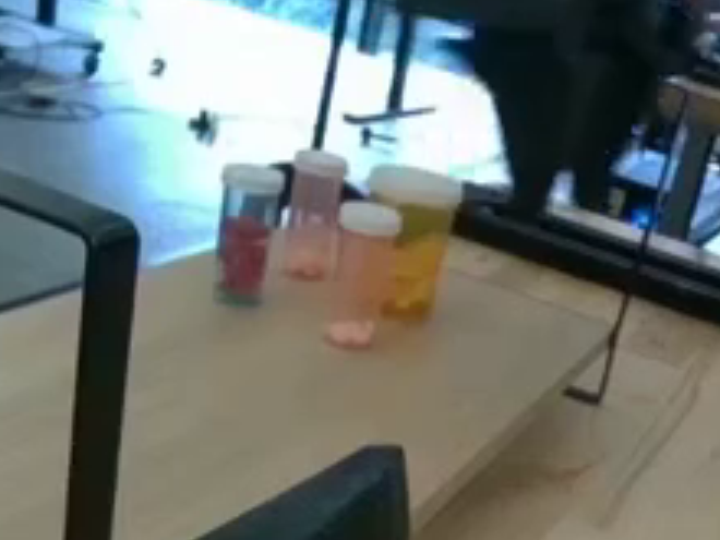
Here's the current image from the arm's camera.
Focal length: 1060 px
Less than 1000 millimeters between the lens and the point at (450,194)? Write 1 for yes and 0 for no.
1
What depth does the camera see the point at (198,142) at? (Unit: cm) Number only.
375.5
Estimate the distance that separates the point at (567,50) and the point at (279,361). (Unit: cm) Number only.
18.4
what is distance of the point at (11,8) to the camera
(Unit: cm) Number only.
410.8
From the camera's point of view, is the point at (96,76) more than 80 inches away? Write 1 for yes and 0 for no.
1
